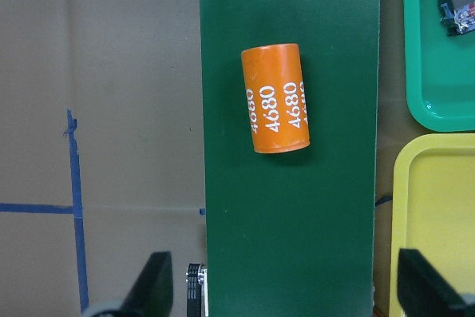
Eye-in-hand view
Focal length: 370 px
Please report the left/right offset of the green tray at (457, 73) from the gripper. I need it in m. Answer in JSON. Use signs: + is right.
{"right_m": 0.190}

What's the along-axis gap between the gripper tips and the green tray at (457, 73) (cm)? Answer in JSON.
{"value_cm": 21.9}

